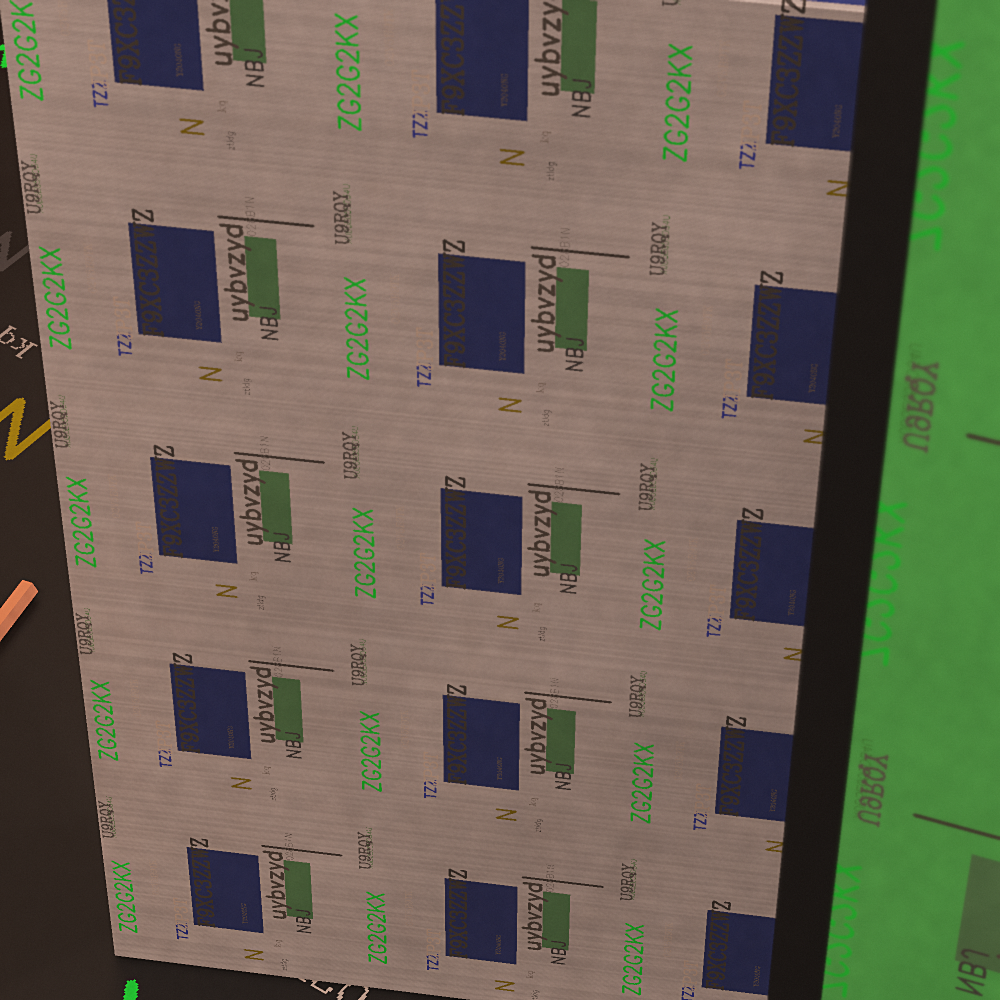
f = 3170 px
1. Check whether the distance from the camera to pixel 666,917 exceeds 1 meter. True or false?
false
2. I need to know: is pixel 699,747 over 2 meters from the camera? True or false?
false
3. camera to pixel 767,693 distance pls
0.675 meters
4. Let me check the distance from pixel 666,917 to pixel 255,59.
0.244 meters
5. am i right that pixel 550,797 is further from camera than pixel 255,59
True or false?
true
